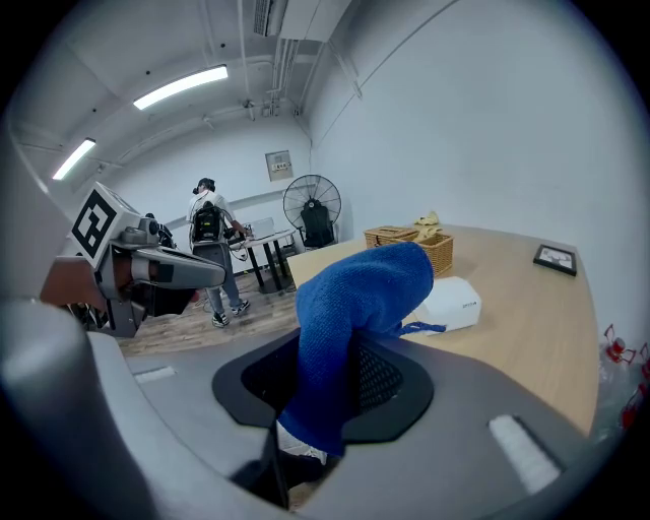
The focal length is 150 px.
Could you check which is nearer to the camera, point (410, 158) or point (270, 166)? point (410, 158)
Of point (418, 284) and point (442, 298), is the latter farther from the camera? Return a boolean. true
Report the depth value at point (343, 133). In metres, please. 1.610 meters
